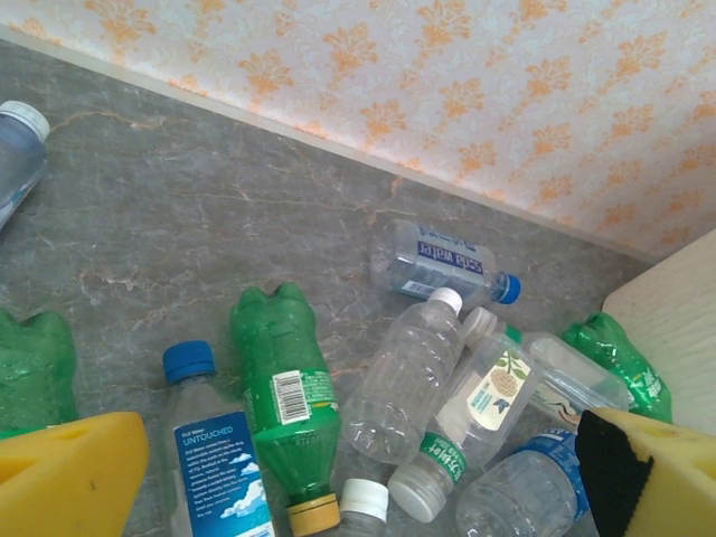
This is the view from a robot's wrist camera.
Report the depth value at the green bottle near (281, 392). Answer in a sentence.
Measured from the camera, the green bottle near (281, 392) is 10.7 in away.
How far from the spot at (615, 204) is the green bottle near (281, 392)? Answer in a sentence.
Measured in 3D, the distance from the green bottle near (281, 392) to the spot at (615, 204) is 24.5 in.
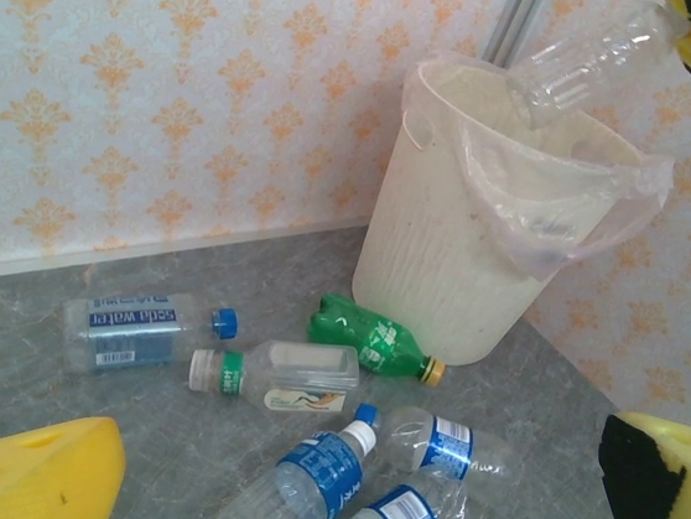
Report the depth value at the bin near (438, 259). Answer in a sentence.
Measured from the camera, the bin near (438, 259) is 20.4 in away.
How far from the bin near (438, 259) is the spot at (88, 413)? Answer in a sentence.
Measured in 3D, the distance from the spot at (88, 413) to the bin near (438, 259) is 14.4 in.
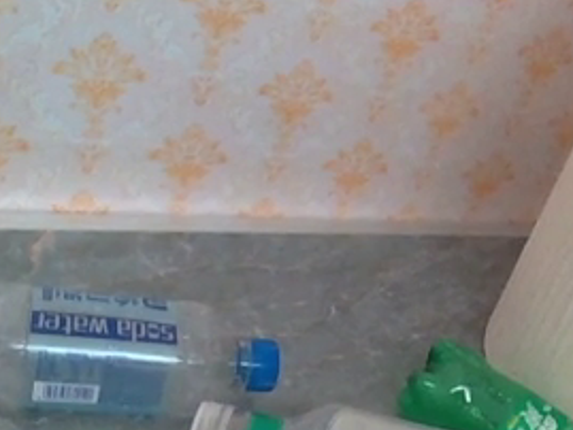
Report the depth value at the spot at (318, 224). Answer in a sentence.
Measured from the camera, the spot at (318, 224) is 28.0 in away.
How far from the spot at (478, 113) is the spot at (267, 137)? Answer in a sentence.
Measured in 3D, the distance from the spot at (267, 137) to the spot at (478, 113) is 7.5 in.
